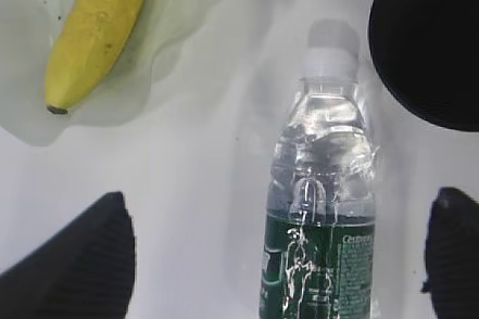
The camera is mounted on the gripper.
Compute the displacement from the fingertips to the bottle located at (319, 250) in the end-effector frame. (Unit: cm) right by 2.4, down by 11.1, forward by 11.3
